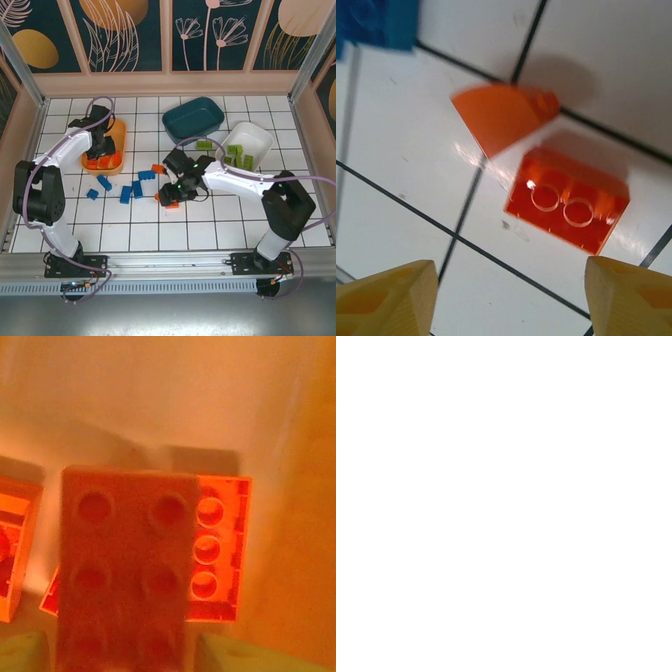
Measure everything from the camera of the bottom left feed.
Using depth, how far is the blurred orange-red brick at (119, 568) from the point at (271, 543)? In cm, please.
~10.7 cm
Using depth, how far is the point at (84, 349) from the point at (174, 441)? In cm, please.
~5.6 cm
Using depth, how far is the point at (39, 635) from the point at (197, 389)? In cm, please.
~12.7 cm
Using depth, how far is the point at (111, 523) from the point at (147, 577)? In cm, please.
~1.5 cm
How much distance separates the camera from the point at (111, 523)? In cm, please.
That's 8.3 cm.
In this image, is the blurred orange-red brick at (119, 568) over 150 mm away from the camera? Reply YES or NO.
NO
